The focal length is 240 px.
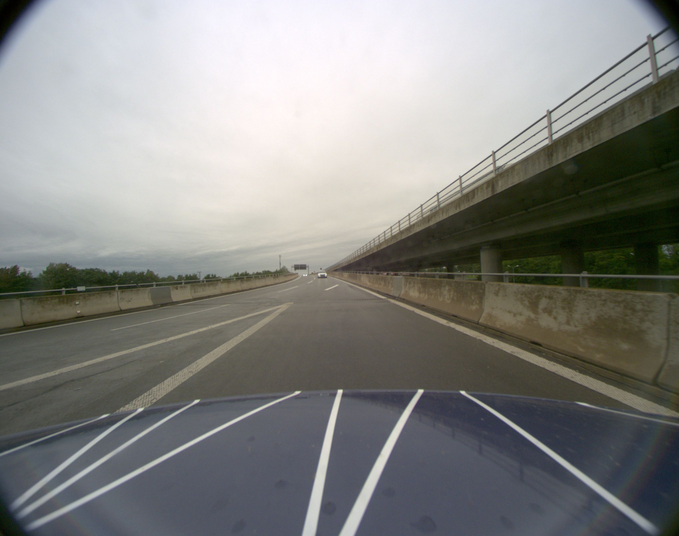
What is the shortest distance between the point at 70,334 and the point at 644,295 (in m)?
35.3

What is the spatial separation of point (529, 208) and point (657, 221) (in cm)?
805

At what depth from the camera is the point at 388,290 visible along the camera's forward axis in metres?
13.2

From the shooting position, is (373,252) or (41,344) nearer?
(41,344)

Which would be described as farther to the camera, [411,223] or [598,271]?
[598,271]

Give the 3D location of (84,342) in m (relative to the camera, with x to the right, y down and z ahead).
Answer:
(-7.16, 2.02, 6.66)

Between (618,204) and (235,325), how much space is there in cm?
1387

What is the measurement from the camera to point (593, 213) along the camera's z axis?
9.15 m

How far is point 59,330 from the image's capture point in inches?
340

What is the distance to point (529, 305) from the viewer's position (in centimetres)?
438

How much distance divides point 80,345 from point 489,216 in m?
16.8

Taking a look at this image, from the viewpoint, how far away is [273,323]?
8.08 metres

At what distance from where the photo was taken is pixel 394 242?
70.7 ft

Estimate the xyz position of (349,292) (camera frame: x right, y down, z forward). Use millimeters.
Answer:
(615, 1578, 17294)

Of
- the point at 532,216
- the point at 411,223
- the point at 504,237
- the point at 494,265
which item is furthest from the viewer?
the point at 411,223

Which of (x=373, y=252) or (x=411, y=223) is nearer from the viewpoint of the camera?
(x=411, y=223)

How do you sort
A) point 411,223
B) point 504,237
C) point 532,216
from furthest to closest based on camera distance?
point 411,223 → point 504,237 → point 532,216

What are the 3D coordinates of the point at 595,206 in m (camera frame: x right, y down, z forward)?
(9.62, -2.40, 9.00)

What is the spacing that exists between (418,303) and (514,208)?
6.96 metres

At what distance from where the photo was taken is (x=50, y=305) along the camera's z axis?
30.7ft

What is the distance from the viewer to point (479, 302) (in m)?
5.80

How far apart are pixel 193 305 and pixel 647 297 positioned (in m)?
33.7

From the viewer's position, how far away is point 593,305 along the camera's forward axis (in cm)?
335
